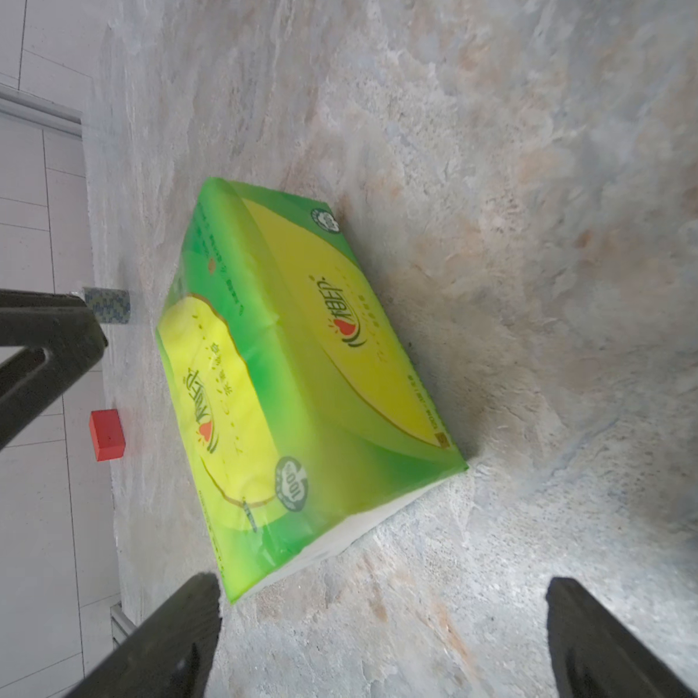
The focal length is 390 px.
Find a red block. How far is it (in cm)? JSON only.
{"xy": [108, 440], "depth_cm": 53.8}
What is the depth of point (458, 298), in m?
0.155
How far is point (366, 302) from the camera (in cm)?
16.8
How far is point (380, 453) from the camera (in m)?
0.127
